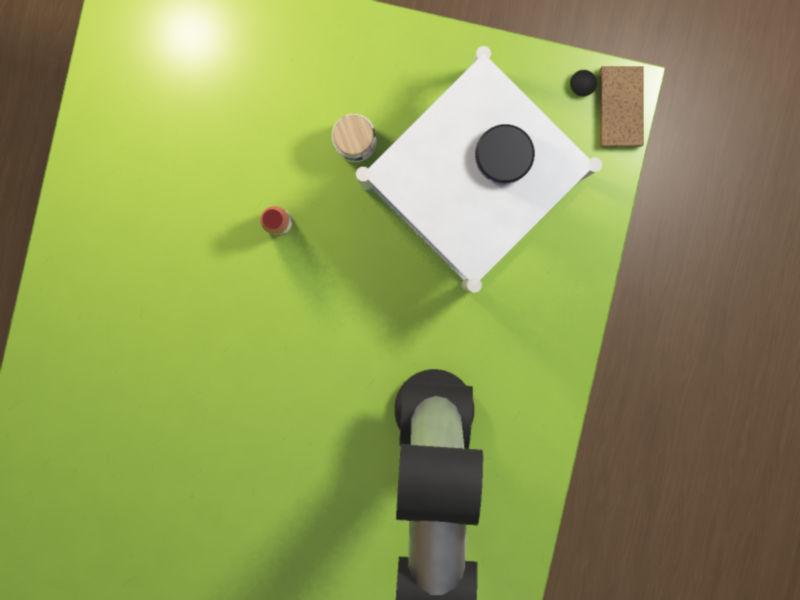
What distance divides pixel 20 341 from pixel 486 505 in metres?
0.79

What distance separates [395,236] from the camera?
8.571 ft

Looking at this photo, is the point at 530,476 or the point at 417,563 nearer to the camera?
the point at 417,563

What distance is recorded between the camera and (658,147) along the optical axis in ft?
11.03

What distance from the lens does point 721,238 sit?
336.5 centimetres

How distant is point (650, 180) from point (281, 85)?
3.396ft

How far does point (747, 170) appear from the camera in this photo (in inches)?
132.43

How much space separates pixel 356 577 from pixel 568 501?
861mm

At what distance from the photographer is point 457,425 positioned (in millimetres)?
2309

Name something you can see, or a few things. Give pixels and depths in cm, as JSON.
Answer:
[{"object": "box", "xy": [621, 106], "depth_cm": 257.5}, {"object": "ball", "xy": [583, 83], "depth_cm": 256.7}]

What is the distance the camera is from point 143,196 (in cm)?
261.2

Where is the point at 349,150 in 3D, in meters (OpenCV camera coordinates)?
(-0.077, -0.227, 2.491)

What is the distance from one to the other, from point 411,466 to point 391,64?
807 millimetres

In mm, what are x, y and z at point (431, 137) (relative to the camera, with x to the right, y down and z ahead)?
(46, -236, 2379)

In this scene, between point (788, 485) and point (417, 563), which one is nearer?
point (417, 563)

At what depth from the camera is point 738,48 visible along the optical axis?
3.36 metres

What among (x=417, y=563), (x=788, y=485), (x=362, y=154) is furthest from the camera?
(x=788, y=485)

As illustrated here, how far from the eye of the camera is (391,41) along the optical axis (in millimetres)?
2609
